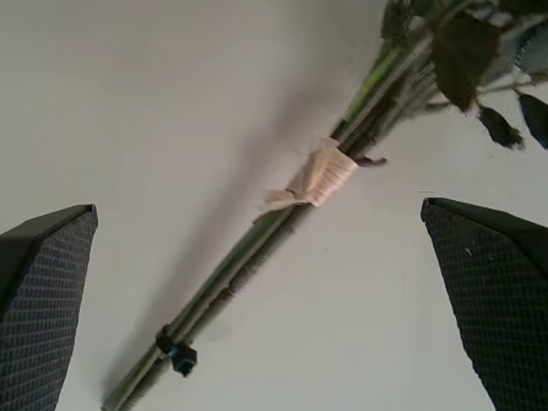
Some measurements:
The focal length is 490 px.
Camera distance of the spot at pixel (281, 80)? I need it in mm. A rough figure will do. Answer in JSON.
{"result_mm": 184}
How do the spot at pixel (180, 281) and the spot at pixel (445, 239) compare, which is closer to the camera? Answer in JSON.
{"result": "spot at pixel (445, 239)"}
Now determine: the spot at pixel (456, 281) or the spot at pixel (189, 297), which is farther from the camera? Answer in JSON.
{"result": "spot at pixel (189, 297)"}
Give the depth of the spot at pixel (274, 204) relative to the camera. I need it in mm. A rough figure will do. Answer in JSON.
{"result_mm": 172}
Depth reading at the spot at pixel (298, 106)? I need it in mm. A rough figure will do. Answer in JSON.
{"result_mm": 187}
